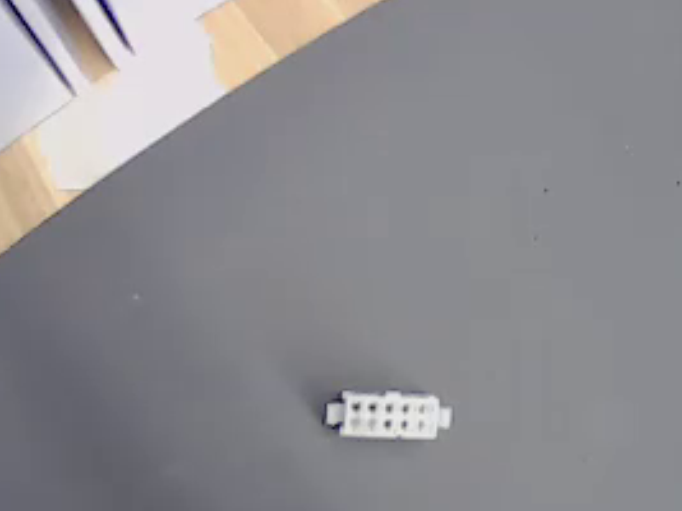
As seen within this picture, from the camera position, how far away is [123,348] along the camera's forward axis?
19.6cm

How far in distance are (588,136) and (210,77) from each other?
117 mm

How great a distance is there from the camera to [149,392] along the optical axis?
0.194 metres

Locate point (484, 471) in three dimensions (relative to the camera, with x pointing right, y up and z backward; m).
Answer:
(0.040, -0.061, -0.191)

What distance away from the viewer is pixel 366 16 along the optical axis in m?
0.217

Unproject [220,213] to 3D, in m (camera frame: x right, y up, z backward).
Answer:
(-0.034, 0.012, -0.204)

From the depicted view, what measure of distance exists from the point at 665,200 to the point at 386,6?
0.357 ft

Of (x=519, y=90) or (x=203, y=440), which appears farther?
(x=519, y=90)

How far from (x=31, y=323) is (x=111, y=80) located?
0.079 metres

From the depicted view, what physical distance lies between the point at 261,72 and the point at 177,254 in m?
0.060

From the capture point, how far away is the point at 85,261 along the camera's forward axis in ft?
0.658

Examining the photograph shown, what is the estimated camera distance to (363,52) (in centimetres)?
21.5

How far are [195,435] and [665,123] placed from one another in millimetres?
175

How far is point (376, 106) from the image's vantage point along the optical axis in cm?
21.2

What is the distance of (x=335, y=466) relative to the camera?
0.191 meters

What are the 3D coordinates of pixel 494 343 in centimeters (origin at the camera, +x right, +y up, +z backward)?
(4.3, -2.5, -19.8)

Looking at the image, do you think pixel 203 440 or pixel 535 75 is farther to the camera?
pixel 535 75

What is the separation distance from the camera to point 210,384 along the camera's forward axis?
195 mm

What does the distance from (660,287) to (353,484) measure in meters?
0.108

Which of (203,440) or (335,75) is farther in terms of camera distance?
(335,75)

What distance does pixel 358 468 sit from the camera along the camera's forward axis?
0.191m
